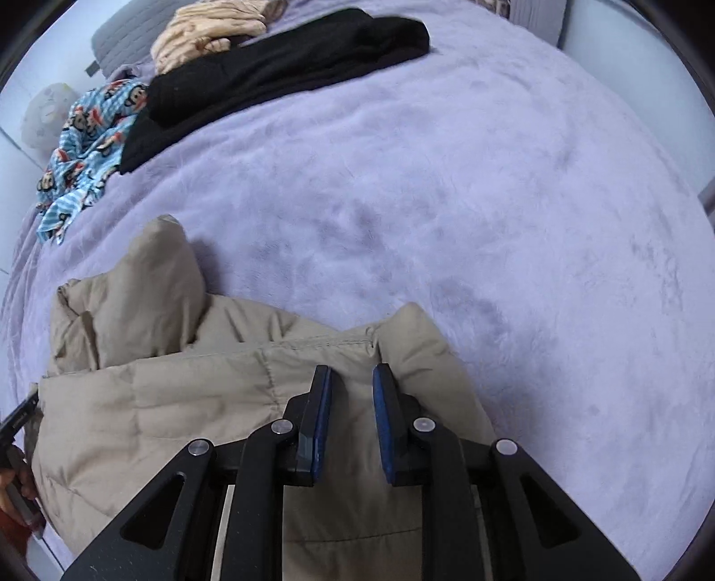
- If you measured straight from the surface at column 164, row 270 to the surface at column 407, row 298 with a ruler, what would you get?
- That's roughly 14.8cm.
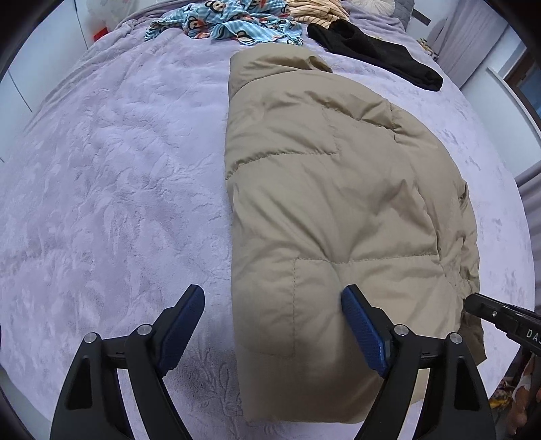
- If you measured straight from the surface at column 156, row 170 to the surface at column 145, row 363 with a ruler, what would you get?
- That's roughly 21.9cm.
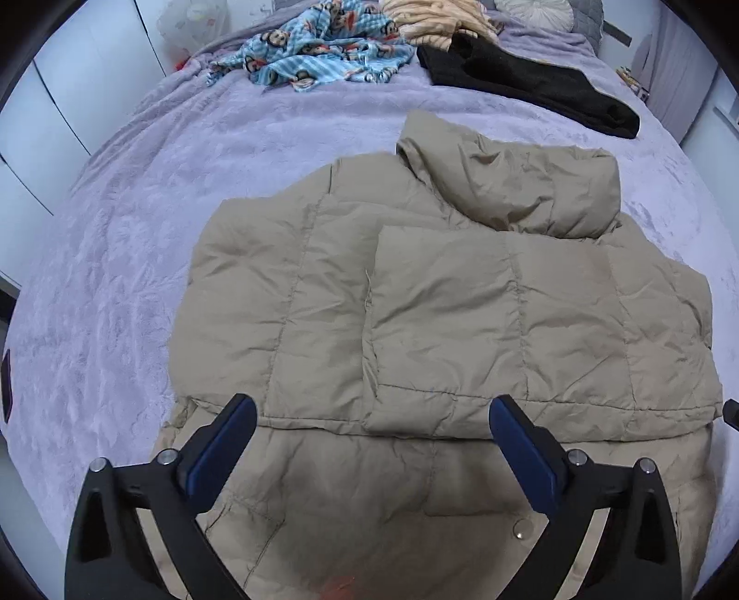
- If you measured straight from the surface at column 493, row 307 to the surface at column 297, row 244 with a ruler, what would you get?
- That's roughly 13.5cm.
